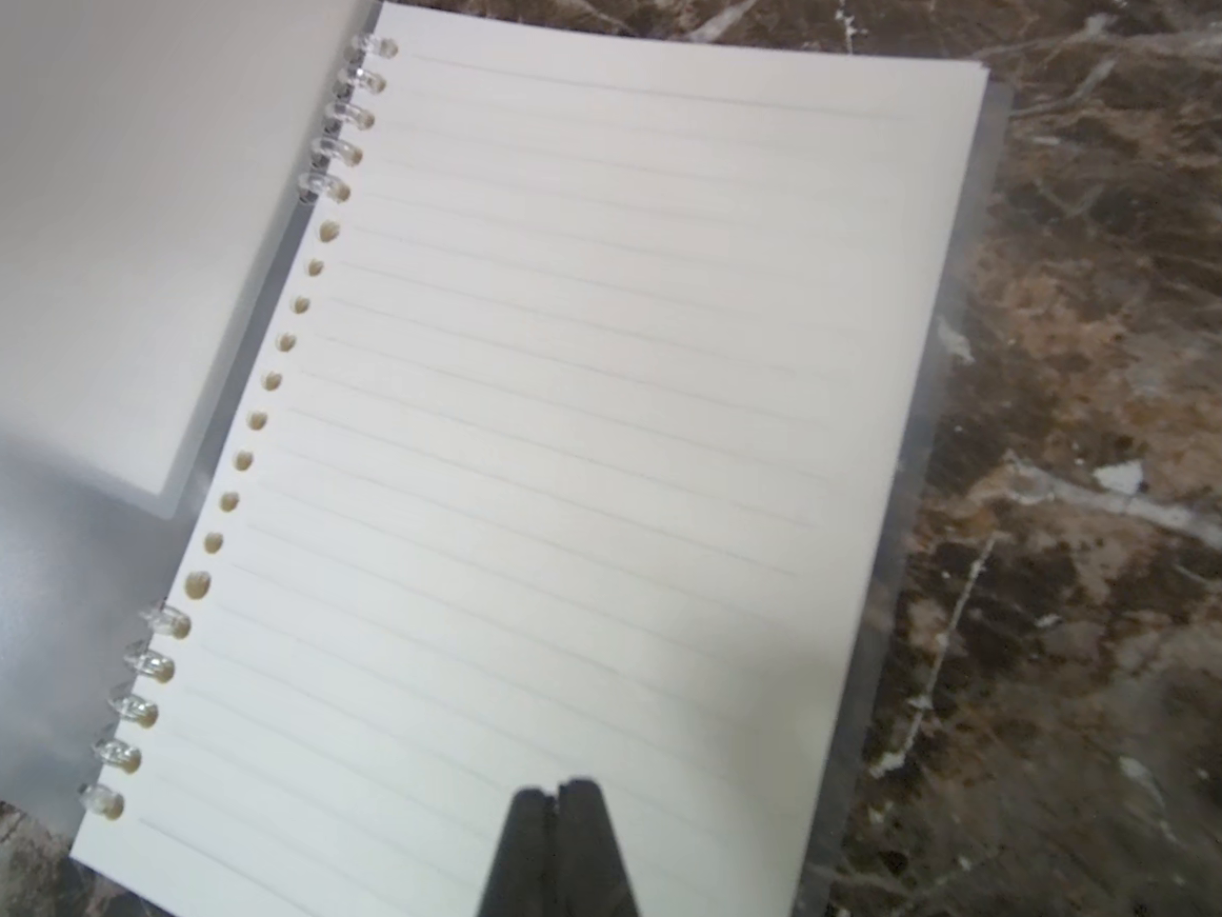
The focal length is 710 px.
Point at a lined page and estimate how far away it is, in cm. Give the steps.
Position in the image: (549, 495)
Edges: (226, 450), (861, 601)
Apparent span = √((861 - 226)² + (601 - 450)²) = 653 px
Real span ≈ 14.8 cm
Distance = focal length · real span / apparent span = 710 · 14.8 / 653 = 16.1 cm
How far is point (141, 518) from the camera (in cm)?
18.0
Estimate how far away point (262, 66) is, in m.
0.203
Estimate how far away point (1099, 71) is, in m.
0.143
